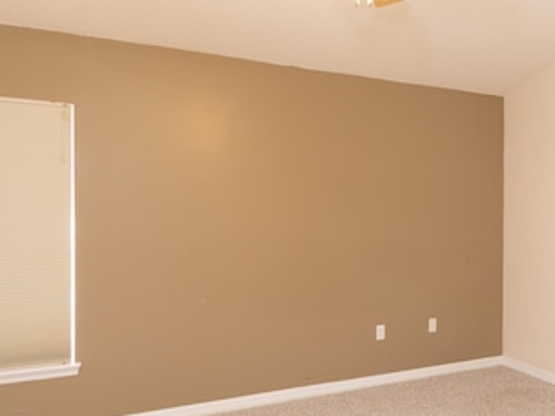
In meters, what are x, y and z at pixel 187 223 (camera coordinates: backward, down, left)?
(-3.80, 0.11, 0.58)

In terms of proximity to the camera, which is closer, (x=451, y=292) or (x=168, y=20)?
(x=168, y=20)

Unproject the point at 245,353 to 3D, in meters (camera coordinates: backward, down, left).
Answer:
(-3.91, 1.06, 0.20)

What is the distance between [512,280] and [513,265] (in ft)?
0.45

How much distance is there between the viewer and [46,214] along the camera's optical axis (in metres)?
3.59

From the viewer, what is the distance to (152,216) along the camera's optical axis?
3.74 meters

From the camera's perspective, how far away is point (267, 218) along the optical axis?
3974 mm

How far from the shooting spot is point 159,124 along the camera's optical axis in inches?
148

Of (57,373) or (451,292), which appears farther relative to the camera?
(451,292)

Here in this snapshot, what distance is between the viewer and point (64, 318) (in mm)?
3609

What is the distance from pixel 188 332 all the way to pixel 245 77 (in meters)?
1.86

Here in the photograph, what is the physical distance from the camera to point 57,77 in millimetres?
3604

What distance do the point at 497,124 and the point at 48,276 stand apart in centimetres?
374

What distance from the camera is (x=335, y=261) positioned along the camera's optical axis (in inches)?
162

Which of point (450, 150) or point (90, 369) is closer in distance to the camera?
point (90, 369)

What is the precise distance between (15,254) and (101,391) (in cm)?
100

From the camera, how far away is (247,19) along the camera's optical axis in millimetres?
3442

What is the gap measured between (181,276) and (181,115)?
1.10m

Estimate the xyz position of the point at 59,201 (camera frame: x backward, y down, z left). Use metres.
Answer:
(-3.61, -0.03, 1.30)

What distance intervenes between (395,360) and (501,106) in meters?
2.51

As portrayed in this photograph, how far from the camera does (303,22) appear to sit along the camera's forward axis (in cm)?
348
